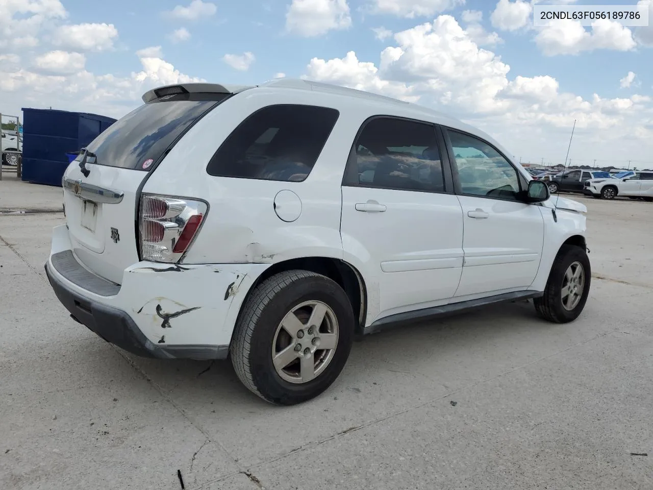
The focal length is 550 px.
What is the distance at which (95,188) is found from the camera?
3.00 metres

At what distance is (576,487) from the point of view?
2.46 metres

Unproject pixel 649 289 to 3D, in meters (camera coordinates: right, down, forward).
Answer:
(3.91, 0.53, 6.67)

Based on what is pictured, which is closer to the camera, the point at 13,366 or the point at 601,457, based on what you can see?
the point at 601,457

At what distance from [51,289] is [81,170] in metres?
2.31

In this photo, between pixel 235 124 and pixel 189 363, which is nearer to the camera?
pixel 235 124

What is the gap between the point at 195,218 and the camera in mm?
2615

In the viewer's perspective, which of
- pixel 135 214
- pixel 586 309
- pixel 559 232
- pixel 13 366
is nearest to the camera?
pixel 135 214

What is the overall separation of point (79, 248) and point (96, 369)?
2.50 feet

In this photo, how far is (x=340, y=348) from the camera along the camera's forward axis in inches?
126

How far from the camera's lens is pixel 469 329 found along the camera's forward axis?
477 cm

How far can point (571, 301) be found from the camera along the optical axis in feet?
16.6

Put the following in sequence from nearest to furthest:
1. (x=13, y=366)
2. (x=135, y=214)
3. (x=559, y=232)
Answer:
1. (x=135, y=214)
2. (x=13, y=366)
3. (x=559, y=232)

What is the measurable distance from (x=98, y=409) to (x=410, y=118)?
259 cm

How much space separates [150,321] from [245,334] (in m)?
0.47

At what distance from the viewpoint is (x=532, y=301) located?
563cm

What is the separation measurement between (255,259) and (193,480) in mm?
1053

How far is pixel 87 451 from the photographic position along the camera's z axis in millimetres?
2516

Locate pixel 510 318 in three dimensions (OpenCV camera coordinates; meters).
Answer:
(1.74, 0.69, 5.21)

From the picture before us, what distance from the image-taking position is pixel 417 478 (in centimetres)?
246

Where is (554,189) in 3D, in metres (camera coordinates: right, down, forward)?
(12.17, -2.95, 29.33)

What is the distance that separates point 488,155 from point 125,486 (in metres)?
3.38

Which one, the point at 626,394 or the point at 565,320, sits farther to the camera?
the point at 565,320
